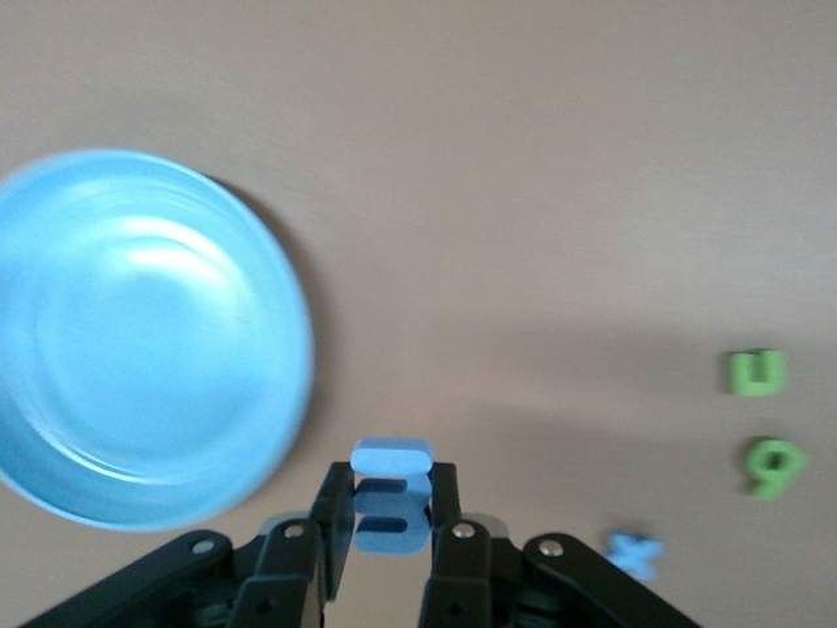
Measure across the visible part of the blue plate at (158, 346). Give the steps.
Physical size: about 19.4 cm
Edges: (156, 157), (156, 529)
Size in the image = 529 - 157 = 372 px
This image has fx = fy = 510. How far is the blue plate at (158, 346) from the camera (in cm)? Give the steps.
Depth = focal length * physical size / size in the image = 510 * 19.4 / 372 = 26.6 cm
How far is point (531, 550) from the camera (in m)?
0.11
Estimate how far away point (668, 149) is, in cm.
26.6
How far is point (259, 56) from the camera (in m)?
0.27
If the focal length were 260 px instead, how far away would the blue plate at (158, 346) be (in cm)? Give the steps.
Depth = focal length * physical size / size in the image = 260 * 19.4 / 372 = 13.6 cm
